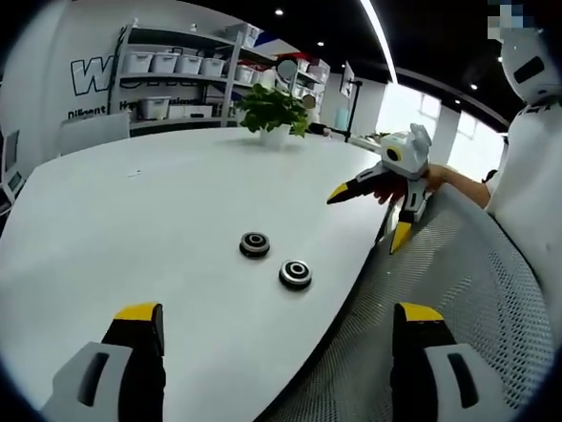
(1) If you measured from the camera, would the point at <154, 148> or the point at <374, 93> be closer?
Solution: the point at <154, 148>
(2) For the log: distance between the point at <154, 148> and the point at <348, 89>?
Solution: 202.1 centimetres
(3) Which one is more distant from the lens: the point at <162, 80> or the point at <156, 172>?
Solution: the point at <162, 80>
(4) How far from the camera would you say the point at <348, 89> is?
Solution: 184.2 centimetres
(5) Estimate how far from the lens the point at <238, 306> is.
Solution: 20.9 centimetres
